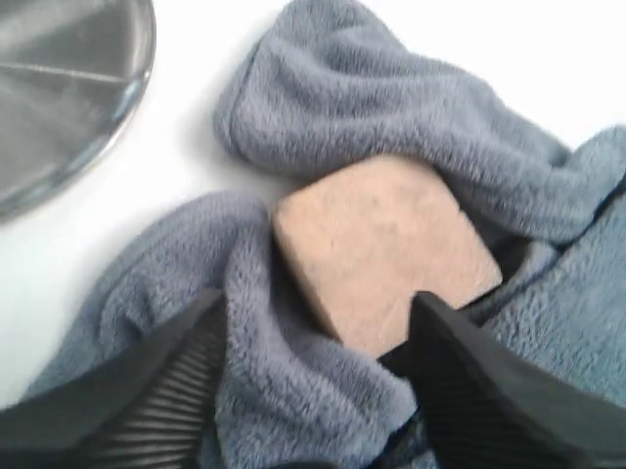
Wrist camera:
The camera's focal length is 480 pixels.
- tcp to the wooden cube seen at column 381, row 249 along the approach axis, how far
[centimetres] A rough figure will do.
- About 9 centimetres.
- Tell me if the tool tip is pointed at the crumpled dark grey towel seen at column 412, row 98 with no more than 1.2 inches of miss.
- No.
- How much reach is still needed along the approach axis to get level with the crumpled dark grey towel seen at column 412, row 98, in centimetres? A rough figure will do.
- Approx. 15 centimetres.
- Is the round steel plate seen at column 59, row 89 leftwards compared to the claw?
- Yes.
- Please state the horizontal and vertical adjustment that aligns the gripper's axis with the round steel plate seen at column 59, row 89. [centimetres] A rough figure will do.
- You'd move 16 centimetres to the left and 4 centimetres up.
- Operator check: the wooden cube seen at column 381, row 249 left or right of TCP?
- Right, no doubt.
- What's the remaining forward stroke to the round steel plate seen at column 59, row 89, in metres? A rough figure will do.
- Approx. 0.22 metres.
